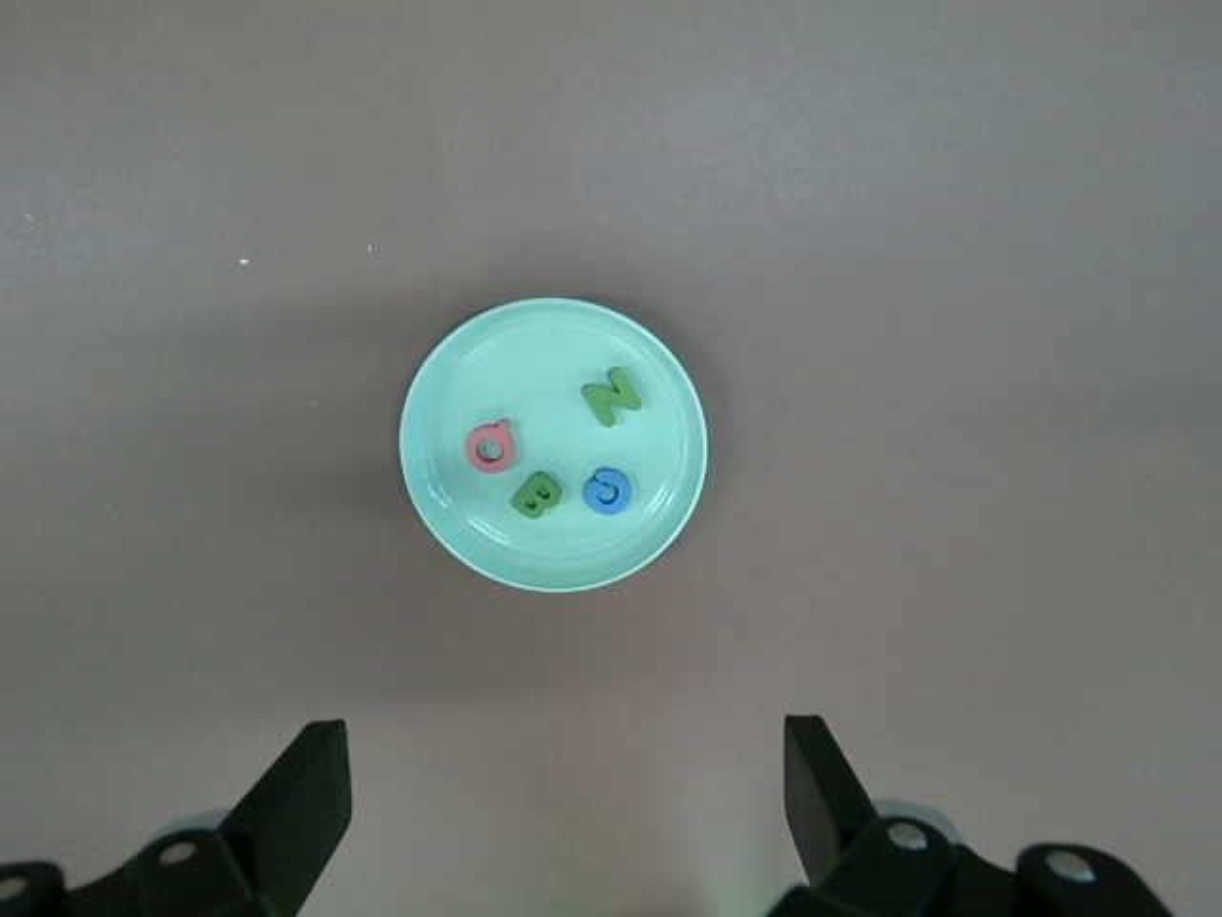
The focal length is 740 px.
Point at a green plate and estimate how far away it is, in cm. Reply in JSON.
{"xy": [520, 362], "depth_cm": 48.0}
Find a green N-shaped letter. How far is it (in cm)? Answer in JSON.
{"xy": [621, 396], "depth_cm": 48.1}
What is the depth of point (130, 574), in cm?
53.5
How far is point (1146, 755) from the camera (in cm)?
57.6
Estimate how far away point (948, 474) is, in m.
0.505
